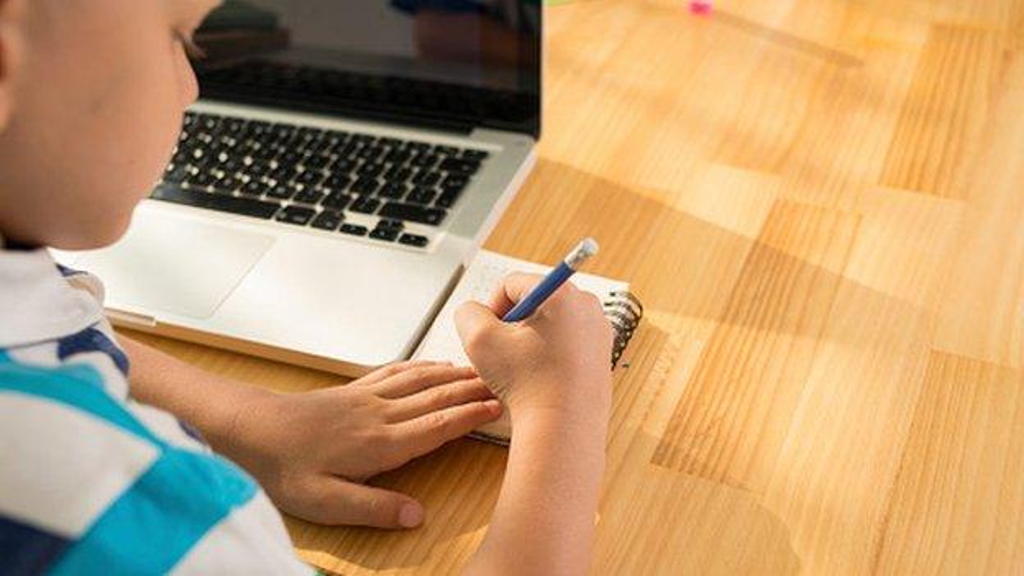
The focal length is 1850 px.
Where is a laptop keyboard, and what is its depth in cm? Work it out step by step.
Pixel: (319, 178)
Edges: (171, 161), (460, 191)
Apparent span = √((460 − 171)² + (191 − 161)²) = 291 px
Real span ≈ 17.8 cm
Depth = focal length × real span ÷ apparent span = 1850 × 17.8 ÷ 291 = 113.2 cm
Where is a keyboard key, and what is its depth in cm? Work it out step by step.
Pixel: (215, 202)
Edges: (153, 191), (276, 210)
Apparent span = √((276 − 153)² + (210 − 191)²) = 124 px
Real span ≈ 7.5 cm
Depth = focal length × real span ÷ apparent span = 1850 × 7.5 ÷ 124 = 111.9 cm
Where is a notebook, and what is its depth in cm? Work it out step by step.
Pixel: (483, 291)
Edges: (424, 337), (634, 296)
Apparent span = √((634 − 424)² + (337 − 296)²) = 214 px
Real span ≈ 11.8 cm
Depth = focal length × real span ÷ apparent span = 1850 × 11.8 ÷ 214 = 102.0 cm
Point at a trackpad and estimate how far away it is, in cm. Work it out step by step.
Pixel: (174, 265)
Edges: (76, 266), (269, 246)
Apparent span = √((269 − 76)² + (266 − 246)²) = 194 px
Real span ≈ 11.3 cm
Depth = focal length × real span ÷ apparent span = 1850 × 11.3 ÷ 194 = 107.8 cm
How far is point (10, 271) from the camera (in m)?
0.782
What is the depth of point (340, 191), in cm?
111.9
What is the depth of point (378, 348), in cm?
100.7
